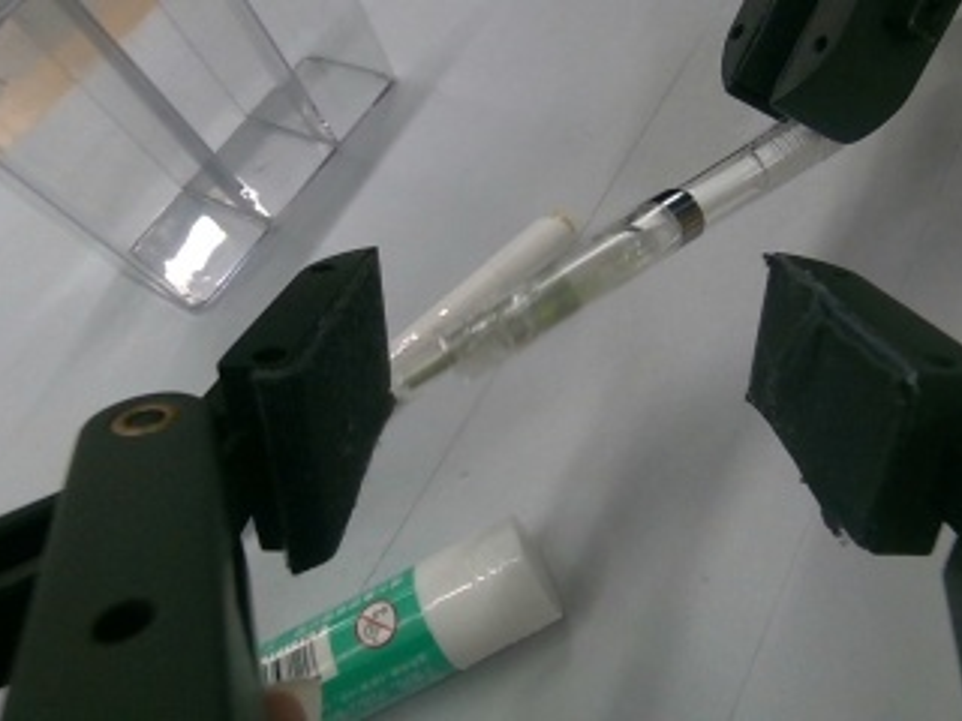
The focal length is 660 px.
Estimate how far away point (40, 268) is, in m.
0.268
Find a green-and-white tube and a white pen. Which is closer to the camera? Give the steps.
Green-and-white tube: at (419, 617), depth ~ 14.0 cm
White pen: at (485, 283), depth ~ 19.5 cm
Comparison: 14.0 < 19.5
Closer: green-and-white tube
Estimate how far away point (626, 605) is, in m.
0.154
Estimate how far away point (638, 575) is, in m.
0.157
